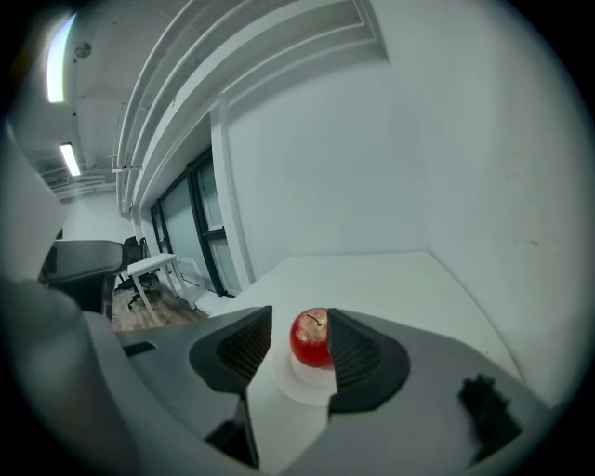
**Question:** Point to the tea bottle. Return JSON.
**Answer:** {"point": null}

**Question:** For this image, determine the depth of the apple. Use centimeters. Return JSON.
**Answer:** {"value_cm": 14.4}

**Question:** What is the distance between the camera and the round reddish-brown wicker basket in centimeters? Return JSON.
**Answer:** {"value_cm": null}

**Question:** the depth at the spot at (421, 211) in centimeters? Return JSON.
**Answer:** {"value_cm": 41.0}

